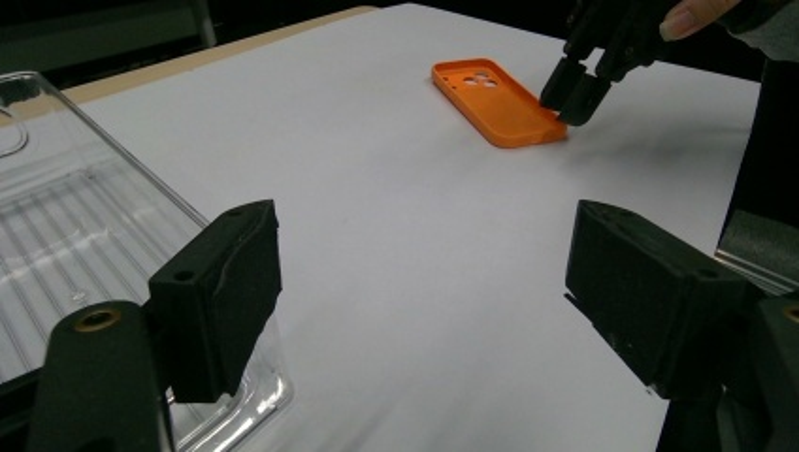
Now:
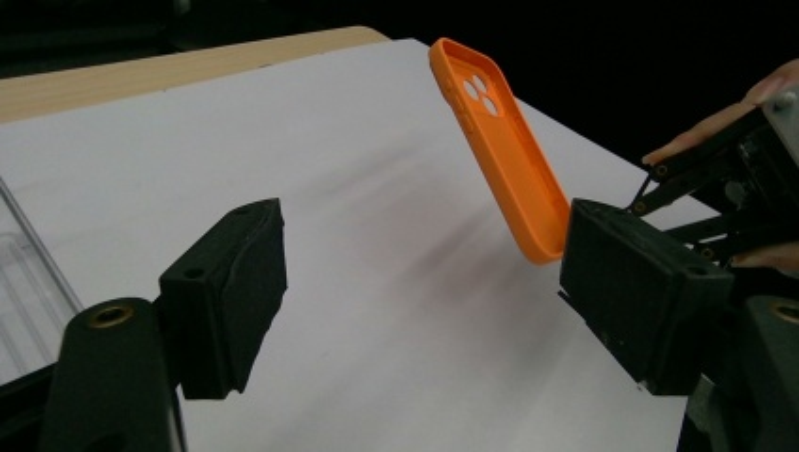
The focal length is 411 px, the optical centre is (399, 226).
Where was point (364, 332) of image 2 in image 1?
[379, 205]
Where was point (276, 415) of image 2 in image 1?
[303, 264]
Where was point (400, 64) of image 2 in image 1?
[398, 22]
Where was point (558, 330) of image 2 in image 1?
[573, 188]
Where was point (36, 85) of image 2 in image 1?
[91, 87]
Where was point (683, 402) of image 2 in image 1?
[716, 230]
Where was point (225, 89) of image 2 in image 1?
[241, 62]
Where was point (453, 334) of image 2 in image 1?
[464, 199]
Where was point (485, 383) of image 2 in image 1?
[499, 231]
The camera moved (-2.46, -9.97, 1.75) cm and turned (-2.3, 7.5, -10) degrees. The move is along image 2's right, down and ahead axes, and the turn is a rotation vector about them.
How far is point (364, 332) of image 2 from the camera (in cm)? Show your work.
Same point in image 1: (379, 205)
Lens distortion: small
With the camera's turn undone = (379, 205) rotated by (2.3, -7.5, 10) degrees = (330, 180)
Parallax in y = 180 − 332 = -152 px
Pixels from centre = 180 − 226 = -46 px
Depth = (focal length × move down − pixels from centre × move ahead) ÷ parallax = (411 × (-9.97) − (-46) × 1.75) ÷ (-152) = (-4097.67 − (-80.5)) ÷ (-152) = -4017.17 ÷ (-152) = 26.4 cm
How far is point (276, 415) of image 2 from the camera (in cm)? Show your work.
Same point in image 1: (303, 264)
Lens distortion: small
With the camera's turn undone = (303, 264) rotated by (2.3, -7.5, 10) degrees = (241, 226)
Parallax in y = 226 − 415 = -189 px
Pixels from centre = 226 − 226 = 0 px
Depth = (focal length × move down − pixels from centre × move ahead) ÷ parallax = (411 × (-9.97) − 0 × 1.75) ÷ (-189) = (-4097.67 − 0) ÷ (-189) = -4097.67 ÷ (-189) = 21.7 cm
